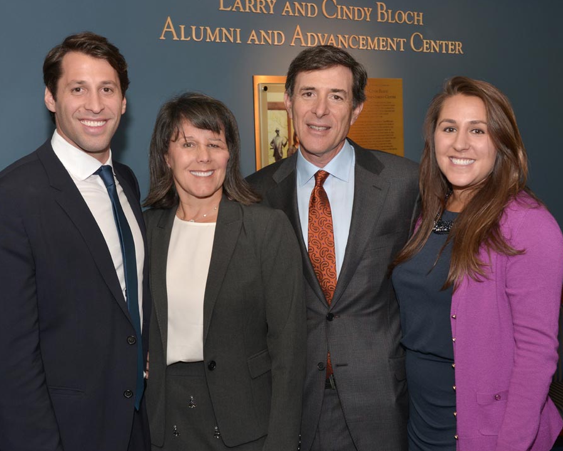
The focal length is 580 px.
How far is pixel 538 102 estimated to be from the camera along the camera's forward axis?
162 inches

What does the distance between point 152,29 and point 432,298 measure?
2.00 meters

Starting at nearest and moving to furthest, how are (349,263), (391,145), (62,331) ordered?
(62,331)
(349,263)
(391,145)

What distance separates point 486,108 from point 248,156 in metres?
1.56

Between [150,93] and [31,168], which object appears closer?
[31,168]

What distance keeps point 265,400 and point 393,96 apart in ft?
7.54

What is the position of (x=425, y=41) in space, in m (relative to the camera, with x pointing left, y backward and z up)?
(-0.92, -3.76, 1.18)

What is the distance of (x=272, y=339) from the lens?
6.78 ft

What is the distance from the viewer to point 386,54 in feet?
12.0

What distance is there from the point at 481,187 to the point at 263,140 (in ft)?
4.93

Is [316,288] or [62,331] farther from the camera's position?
[316,288]

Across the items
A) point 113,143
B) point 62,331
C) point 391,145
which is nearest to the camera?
point 62,331

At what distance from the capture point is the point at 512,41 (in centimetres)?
400

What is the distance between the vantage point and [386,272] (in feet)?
7.46

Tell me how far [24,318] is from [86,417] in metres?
0.40

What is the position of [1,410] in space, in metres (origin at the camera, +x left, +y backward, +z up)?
(0.83, -1.71, -0.55)

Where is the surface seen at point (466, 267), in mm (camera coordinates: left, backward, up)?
(-611, -1944, -138)

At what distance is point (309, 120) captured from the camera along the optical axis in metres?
2.38

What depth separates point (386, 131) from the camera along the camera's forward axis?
3676 mm

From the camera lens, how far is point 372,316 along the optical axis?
2246 millimetres

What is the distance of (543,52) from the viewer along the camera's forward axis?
409 cm

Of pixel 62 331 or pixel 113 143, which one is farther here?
pixel 113 143

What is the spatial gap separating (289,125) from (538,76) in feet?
6.35
